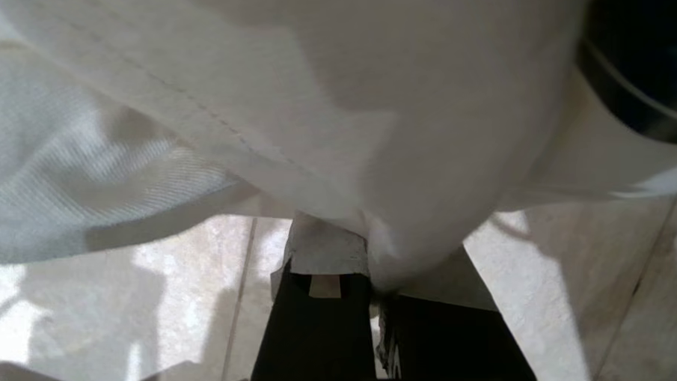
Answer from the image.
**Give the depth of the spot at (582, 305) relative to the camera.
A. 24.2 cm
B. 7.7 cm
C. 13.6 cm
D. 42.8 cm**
D. 42.8 cm

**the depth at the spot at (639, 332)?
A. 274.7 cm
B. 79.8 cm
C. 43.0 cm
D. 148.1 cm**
C. 43.0 cm

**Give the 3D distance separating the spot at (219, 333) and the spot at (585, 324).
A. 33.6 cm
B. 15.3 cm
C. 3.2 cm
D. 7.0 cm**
A. 33.6 cm

